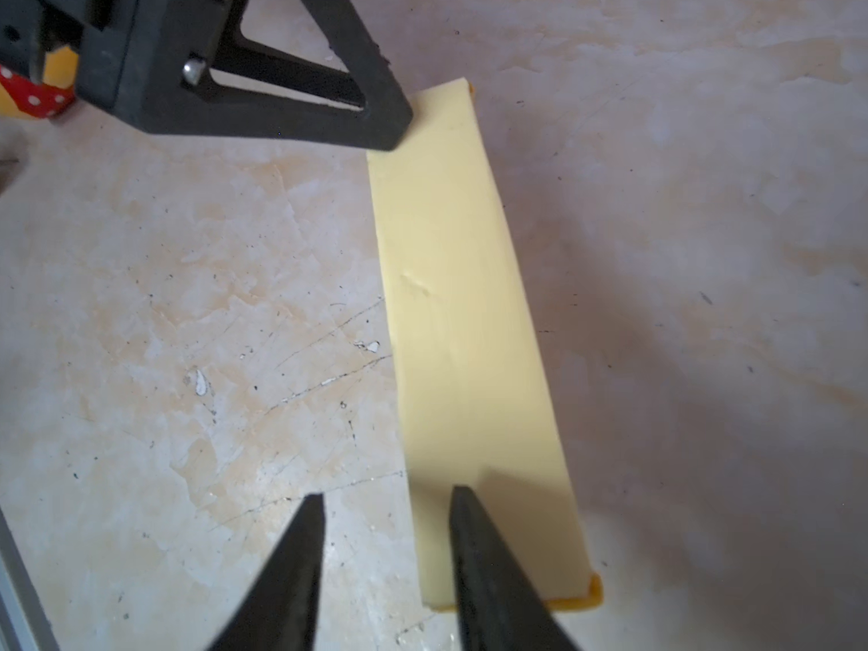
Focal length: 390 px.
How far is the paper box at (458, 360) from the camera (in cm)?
10.6
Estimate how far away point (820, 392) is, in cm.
16.6
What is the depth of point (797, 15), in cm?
21.5
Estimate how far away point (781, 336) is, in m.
0.175
